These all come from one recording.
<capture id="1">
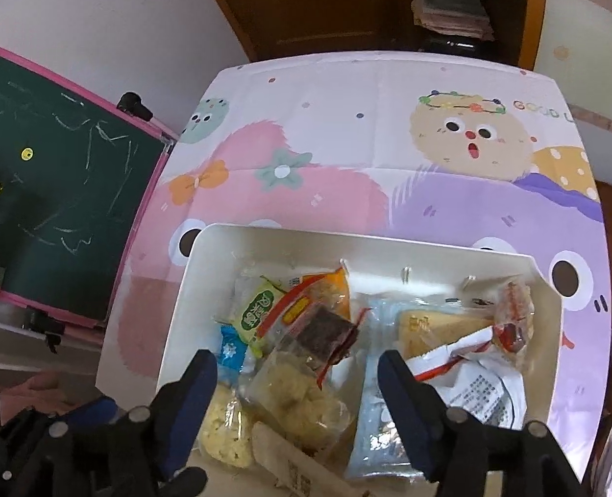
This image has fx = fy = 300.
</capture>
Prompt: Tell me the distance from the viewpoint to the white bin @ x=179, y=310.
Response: The white bin @ x=179, y=310 sits about 24.8 cm away.

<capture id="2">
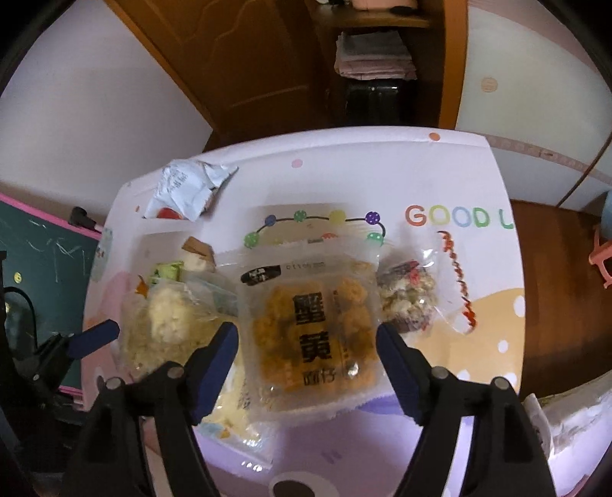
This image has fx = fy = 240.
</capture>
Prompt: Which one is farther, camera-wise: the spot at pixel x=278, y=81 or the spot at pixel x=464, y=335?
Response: The spot at pixel x=278, y=81 is more distant.

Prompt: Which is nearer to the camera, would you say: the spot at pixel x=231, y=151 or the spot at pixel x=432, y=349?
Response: That's the spot at pixel x=432, y=349.

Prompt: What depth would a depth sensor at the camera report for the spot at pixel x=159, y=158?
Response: 97.7 cm from the camera.

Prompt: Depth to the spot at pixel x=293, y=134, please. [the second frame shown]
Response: Roughly 25.4 cm.

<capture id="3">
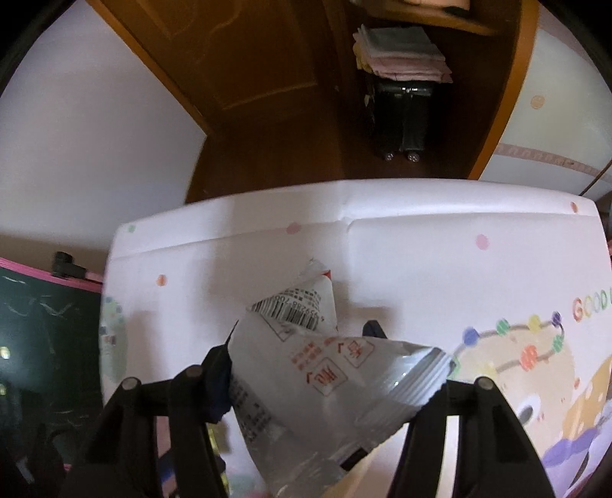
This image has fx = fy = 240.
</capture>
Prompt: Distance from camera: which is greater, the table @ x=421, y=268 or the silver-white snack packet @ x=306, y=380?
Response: That's the table.

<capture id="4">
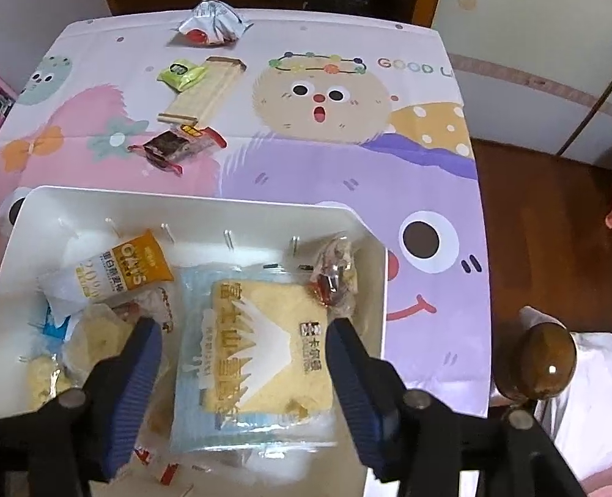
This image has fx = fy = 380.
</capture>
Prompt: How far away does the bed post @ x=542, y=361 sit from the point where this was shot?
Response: Around 43.3 cm.

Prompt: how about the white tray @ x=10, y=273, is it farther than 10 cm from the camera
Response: Yes

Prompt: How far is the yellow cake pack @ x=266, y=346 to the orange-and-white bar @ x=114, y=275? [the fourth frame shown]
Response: approx 15.8 cm

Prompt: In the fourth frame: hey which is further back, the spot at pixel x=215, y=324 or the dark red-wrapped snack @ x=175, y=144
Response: It would be the dark red-wrapped snack @ x=175, y=144.

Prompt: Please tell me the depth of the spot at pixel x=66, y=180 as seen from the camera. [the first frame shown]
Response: The depth is 49.6 cm.

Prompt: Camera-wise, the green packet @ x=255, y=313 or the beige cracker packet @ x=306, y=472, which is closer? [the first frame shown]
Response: Closer: the beige cracker packet

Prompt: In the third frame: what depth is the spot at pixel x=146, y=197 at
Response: The camera is 83.2 cm from the spot at pixel x=146, y=197.

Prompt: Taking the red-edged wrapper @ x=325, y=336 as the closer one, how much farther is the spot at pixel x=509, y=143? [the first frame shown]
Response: by 7.6 cm

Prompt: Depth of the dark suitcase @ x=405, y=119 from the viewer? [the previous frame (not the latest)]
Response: It's about 67.3 cm away.

